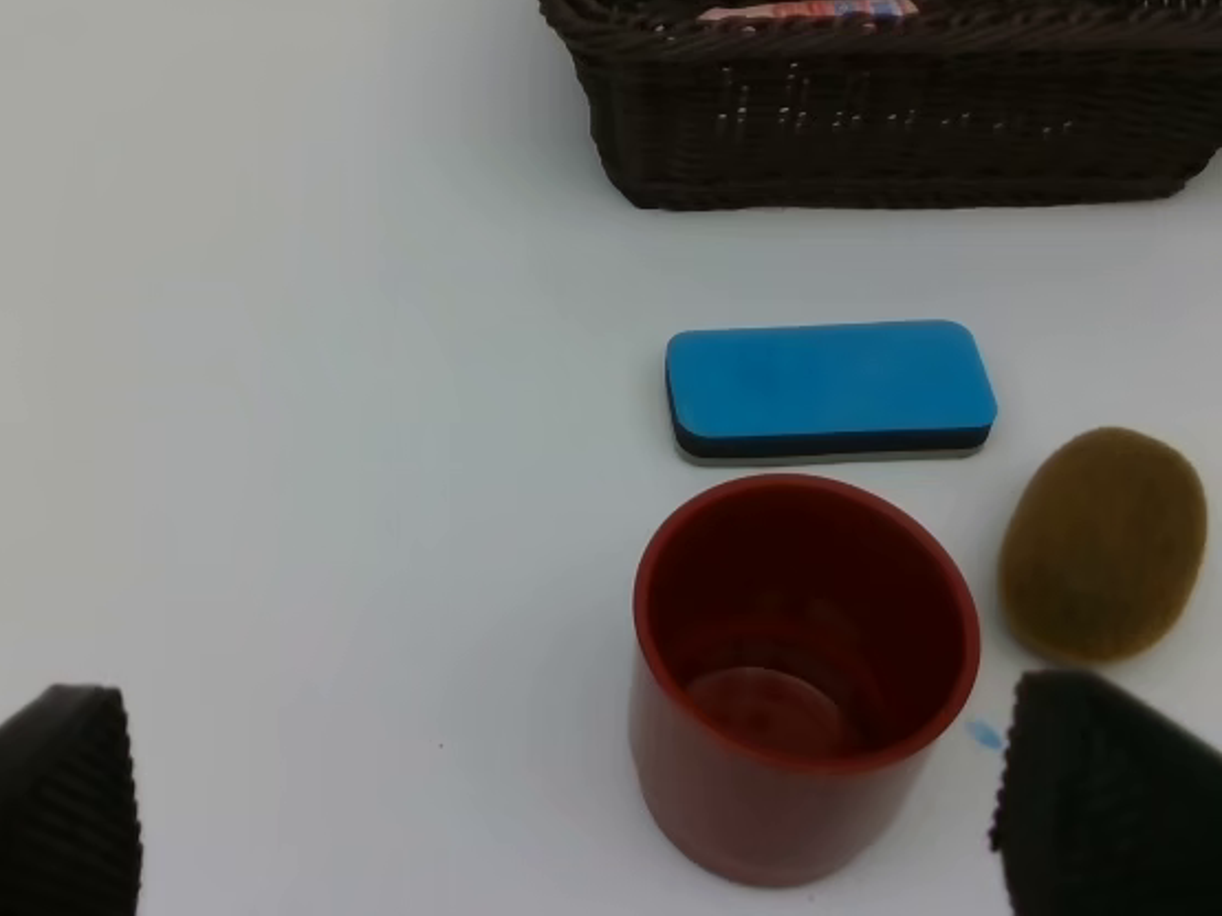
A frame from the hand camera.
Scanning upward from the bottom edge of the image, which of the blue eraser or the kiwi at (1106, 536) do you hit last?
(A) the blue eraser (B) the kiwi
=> A
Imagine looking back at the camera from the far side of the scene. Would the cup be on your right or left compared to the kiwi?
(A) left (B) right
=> B
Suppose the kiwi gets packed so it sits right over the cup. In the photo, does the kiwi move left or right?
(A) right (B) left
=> B
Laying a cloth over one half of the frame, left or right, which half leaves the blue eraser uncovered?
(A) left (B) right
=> A
